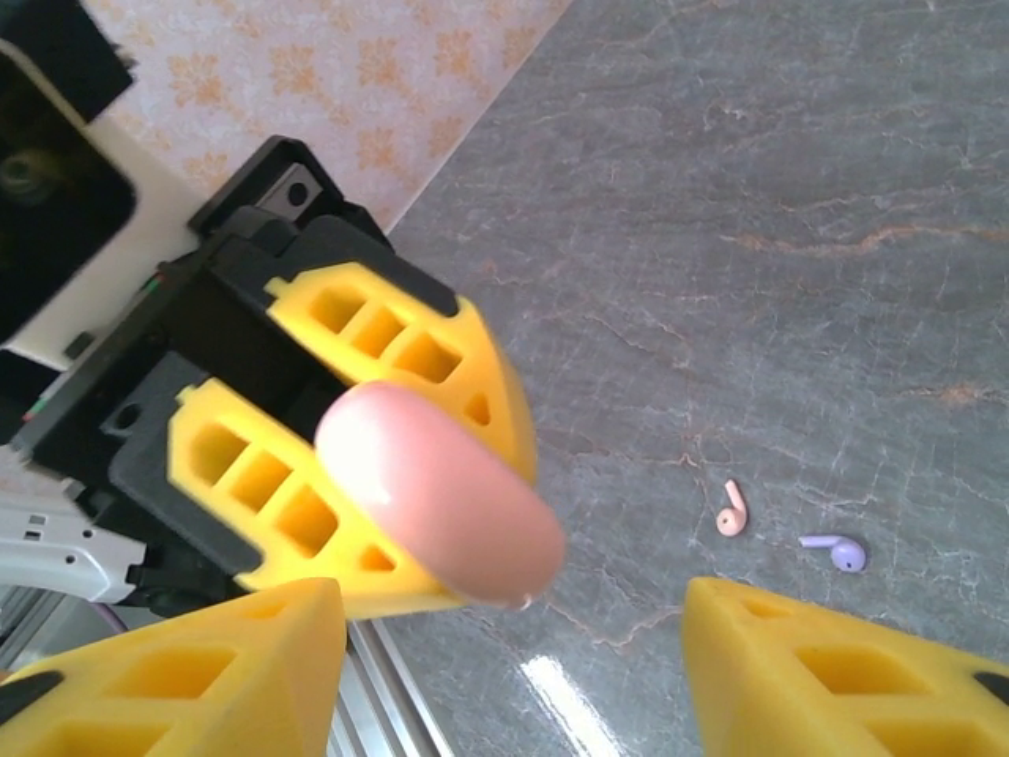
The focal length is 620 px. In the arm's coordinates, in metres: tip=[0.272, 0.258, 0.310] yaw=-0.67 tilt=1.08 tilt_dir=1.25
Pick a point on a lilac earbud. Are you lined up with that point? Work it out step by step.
Lilac earbud: pixel (845, 552)
Where the gripper would land, going straight down: (519, 606)
Gap right in the image ≈ 0.024 m
Gap up in the image ≈ 0.063 m
Image right, in the arm's axes = (cos(yaw), sin(yaw)) = (cos(-0.67), sin(-0.67)) = (0.784, -0.621)
Image up, in the arm's axes = (-sin(yaw), cos(yaw)) = (0.621, 0.784)
Move = gap right × image right + gap up × image up = 0.024 × (0.784, -0.621) + 0.063 × (0.621, 0.784) = (0.058, 0.034) m
Target = tip + move = (0.272, 0.258) + (0.058, 0.034) = (0.330, 0.292) m
Distance to move = √(0.058² + 0.034²) = 0.067 m
Lined up (within 0.02 m)? 0.067 ≥ 0.02, so no
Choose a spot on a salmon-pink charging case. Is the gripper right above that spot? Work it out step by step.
Salmon-pink charging case: pixel (432, 488)
Where the gripper would land, going straight down: (519, 606)
Gap right in the image ≈ -0.007 m
Gap up in the image ≈ 0.016 m
Image right, in the arm's axes = (cos(yaw), sin(yaw)) = (cos(-0.67), sin(-0.67)) = (0.784, -0.621)
Image up, in the arm's axes = (-sin(yaw), cos(yaw)) = (0.621, 0.784)
Move = gap right × image right + gap up × image up = -0.007 × (0.784, -0.621) + 0.016 × (0.621, 0.784) = (0.004, 0.017) m
Target = tip + move = (0.272, 0.258) + (0.004, 0.017) = (0.276, 0.275) m
Distance to move = √(0.004² + 0.017²) = 0.017 m
Lined up (within 0.02 m)? 0.017 < 0.02, so yes
